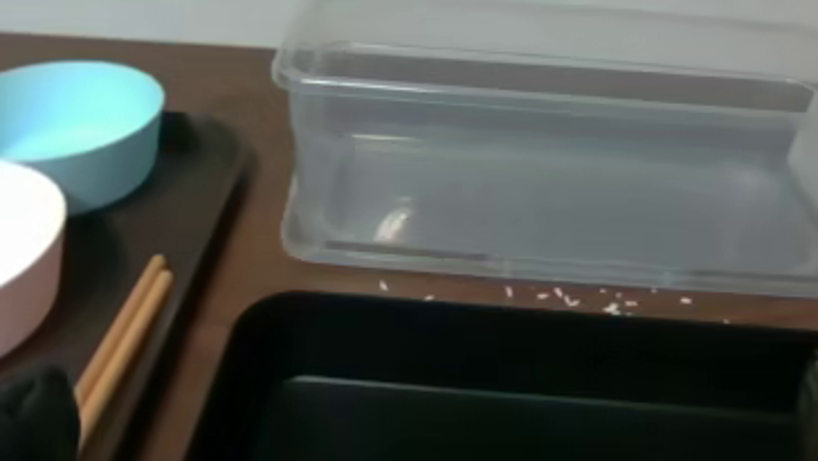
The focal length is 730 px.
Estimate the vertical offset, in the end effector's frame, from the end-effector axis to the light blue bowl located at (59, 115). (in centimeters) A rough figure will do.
9 down
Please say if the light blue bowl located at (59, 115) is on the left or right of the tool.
left
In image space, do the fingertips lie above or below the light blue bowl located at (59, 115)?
below
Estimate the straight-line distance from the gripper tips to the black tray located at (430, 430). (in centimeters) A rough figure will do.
21
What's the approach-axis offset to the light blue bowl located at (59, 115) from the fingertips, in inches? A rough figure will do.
14
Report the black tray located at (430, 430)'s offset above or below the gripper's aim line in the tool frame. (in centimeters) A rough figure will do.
15 down
